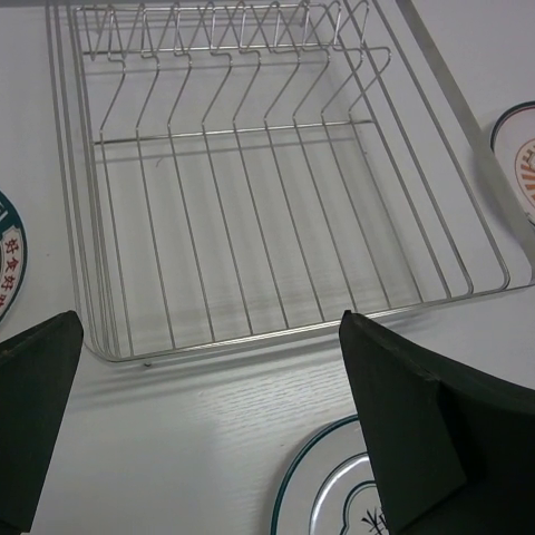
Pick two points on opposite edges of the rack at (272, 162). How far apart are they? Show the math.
Real size ≈ 34.7 cm
Edges: (64, 188), (483, 141)
Apparent size = √((483 - 64)² + (188 - 141)²) = 422 px
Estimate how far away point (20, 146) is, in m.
0.390
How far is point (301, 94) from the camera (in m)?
0.465
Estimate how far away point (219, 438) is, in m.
0.317
